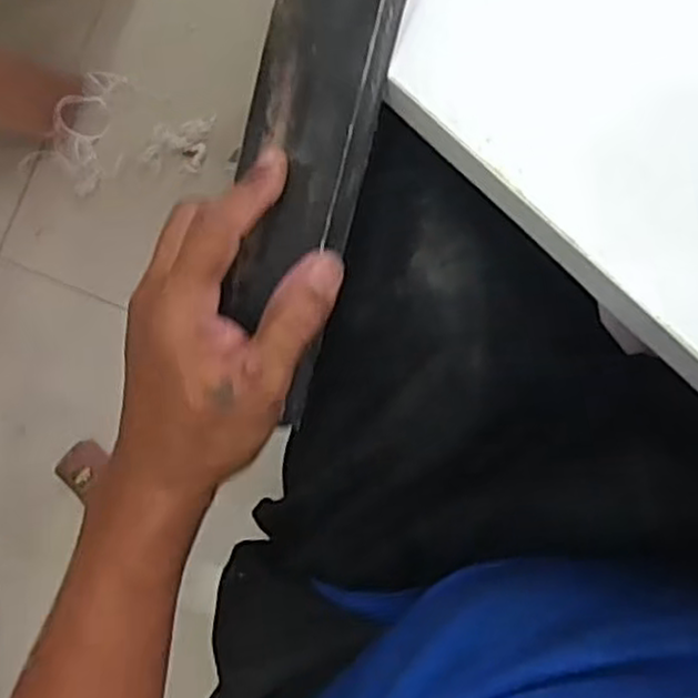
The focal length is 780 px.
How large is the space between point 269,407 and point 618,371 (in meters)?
0.15

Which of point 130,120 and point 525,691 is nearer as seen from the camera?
point 525,691

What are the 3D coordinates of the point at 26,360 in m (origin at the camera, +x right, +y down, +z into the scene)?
(-0.352, 0.010, 0.841)

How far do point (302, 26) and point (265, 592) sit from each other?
1.029ft

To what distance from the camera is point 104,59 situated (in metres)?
0.82

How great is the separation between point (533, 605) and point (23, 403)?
650mm

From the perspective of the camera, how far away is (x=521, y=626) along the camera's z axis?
345 millimetres

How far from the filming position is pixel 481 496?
375mm

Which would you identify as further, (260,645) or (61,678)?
(260,645)

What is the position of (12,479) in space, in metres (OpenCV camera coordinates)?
(-0.355, 0.135, 0.832)

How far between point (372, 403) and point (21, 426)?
0.58m

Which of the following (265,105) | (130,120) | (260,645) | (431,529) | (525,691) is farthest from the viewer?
(130,120)

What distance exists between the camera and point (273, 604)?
462 millimetres

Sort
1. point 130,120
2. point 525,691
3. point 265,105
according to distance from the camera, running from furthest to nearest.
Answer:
point 130,120 > point 265,105 > point 525,691

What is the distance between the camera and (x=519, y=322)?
0.36 metres

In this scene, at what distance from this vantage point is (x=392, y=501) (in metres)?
0.39

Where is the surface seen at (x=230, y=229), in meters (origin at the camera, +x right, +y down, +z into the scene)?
(-0.050, -0.051, 0.324)

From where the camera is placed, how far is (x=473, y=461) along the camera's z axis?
376 mm

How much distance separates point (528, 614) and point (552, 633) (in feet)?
0.05

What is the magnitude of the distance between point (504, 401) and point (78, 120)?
0.64 metres

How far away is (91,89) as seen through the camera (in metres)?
0.81

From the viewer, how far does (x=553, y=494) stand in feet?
1.19

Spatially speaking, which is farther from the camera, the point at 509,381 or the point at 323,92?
the point at 509,381
